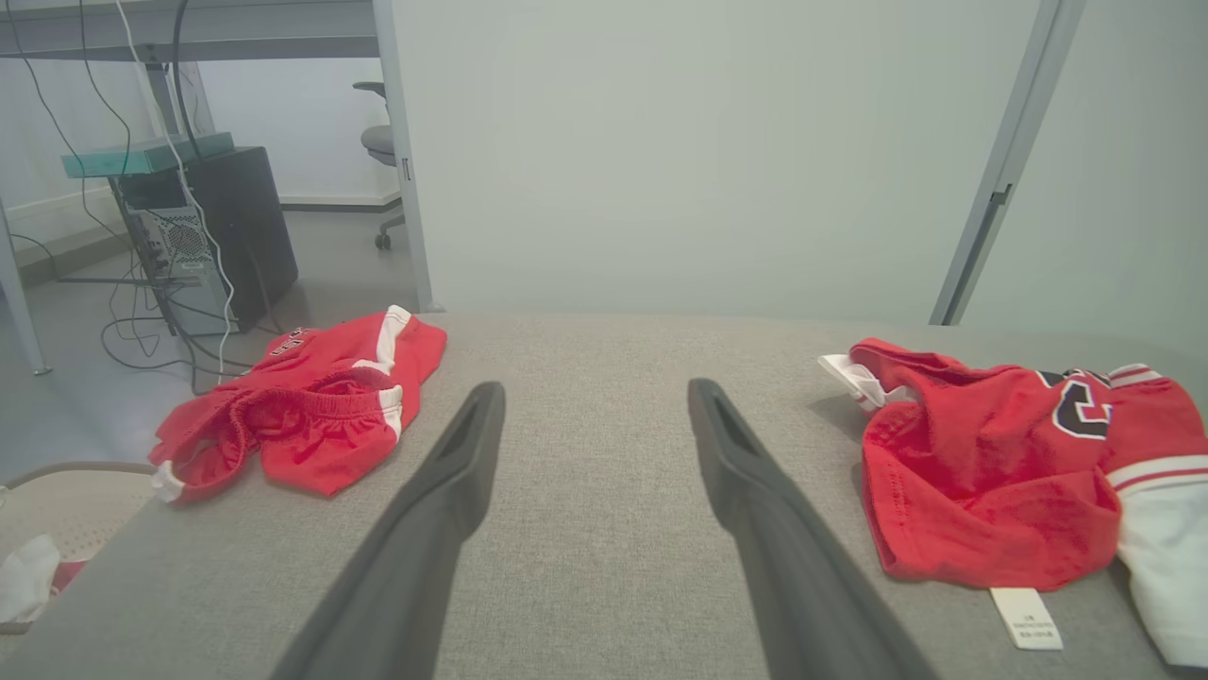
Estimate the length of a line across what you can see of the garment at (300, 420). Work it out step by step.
Actual size ≈ 24.6 cm
Edge pixels: (182, 502), (435, 327)
Size in pixels = √((435 - 182)² + (502 - 327)²) = 308 px
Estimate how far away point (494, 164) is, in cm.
79.1
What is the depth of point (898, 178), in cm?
77.2
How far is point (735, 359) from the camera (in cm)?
45.7
